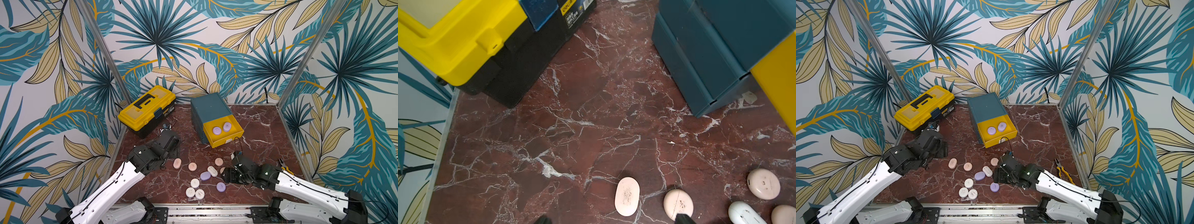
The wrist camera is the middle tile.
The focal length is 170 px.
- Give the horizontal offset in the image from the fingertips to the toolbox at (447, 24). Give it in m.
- Left by 0.207 m.
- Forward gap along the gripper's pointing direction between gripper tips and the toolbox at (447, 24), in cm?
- 18.1 cm.
